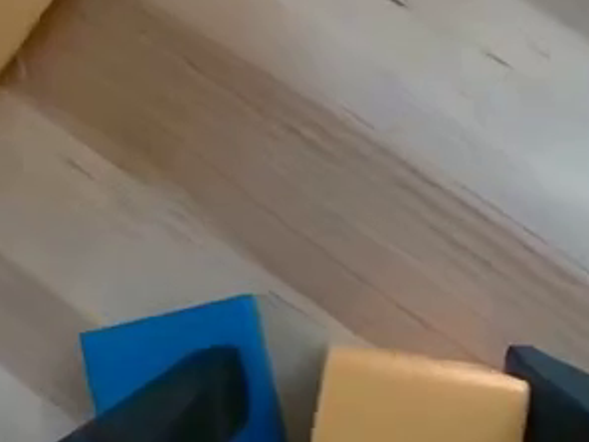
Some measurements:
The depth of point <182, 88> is 117mm.
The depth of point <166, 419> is 77mm.
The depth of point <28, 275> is 115mm.
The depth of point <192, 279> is 114mm.
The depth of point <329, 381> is 92mm.
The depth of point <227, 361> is 100mm.
